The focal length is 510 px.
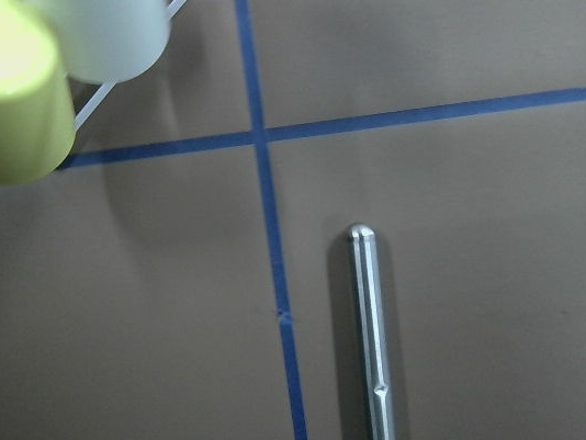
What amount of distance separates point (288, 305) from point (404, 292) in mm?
86

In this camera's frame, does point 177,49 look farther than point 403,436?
No

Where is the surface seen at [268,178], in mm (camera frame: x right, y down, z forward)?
(-18, -30, 370)

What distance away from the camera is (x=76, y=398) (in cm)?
37.7

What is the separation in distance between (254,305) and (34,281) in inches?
6.41

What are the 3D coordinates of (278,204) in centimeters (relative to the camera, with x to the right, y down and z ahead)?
(-1.1, -1.1, 37.1)

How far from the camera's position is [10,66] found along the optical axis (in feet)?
0.70

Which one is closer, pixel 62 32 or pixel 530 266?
pixel 62 32

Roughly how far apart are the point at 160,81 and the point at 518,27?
256 millimetres

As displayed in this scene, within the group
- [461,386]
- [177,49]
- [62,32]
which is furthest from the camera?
[461,386]

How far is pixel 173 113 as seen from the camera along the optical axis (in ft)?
1.19

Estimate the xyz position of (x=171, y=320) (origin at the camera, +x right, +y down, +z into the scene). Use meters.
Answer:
(-0.090, 0.075, 0.375)

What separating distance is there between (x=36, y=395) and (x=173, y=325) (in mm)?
118

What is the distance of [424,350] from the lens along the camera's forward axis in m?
0.38

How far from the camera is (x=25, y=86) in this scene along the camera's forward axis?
0.705 feet

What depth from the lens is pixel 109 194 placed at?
36.7 centimetres

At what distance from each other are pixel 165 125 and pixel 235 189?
0.222ft

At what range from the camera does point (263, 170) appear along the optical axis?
0.37m

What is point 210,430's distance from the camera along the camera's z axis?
0.38 meters

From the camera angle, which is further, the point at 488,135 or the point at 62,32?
the point at 488,135

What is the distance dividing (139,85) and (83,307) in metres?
0.17

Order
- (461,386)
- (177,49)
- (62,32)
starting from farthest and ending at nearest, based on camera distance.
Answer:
(461,386), (177,49), (62,32)

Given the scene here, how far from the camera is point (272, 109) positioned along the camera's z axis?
36.6 cm
